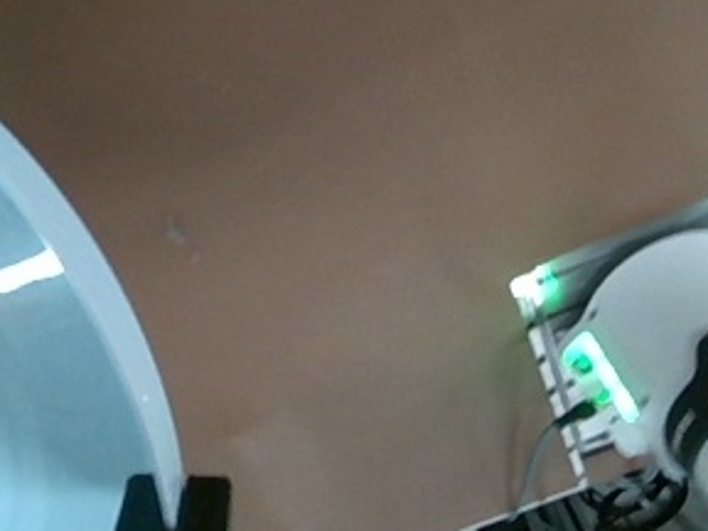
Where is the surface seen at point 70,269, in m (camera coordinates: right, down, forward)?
(-0.041, 0.001, 0.134)

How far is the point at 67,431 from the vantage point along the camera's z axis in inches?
6.51

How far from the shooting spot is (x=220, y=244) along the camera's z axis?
640 mm

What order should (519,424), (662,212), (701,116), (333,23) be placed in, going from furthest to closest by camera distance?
(519,424) > (662,212) > (701,116) > (333,23)

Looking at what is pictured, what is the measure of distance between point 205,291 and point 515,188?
22.5 centimetres

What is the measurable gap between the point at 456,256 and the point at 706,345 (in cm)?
17.0

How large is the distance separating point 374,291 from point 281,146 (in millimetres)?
145

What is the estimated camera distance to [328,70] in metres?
0.576

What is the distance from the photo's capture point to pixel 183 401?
2.370 feet

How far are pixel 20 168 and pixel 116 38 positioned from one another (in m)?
0.424

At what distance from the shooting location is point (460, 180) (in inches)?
25.58

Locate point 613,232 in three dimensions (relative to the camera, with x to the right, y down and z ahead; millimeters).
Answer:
(186, -25, 713)

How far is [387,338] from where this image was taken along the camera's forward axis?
0.725 meters

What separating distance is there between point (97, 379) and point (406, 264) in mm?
535

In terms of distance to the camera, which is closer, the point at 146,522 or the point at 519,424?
the point at 146,522

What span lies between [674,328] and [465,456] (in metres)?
0.241

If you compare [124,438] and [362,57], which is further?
[362,57]

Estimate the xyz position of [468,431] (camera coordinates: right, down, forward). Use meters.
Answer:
(0.092, 0.135, 0.810)

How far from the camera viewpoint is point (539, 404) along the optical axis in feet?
2.651

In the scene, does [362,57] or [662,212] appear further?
[662,212]

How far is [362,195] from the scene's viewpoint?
25.19 inches

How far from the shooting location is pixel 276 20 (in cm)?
54.9

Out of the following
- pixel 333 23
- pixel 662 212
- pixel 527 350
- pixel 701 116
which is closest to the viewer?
pixel 333 23
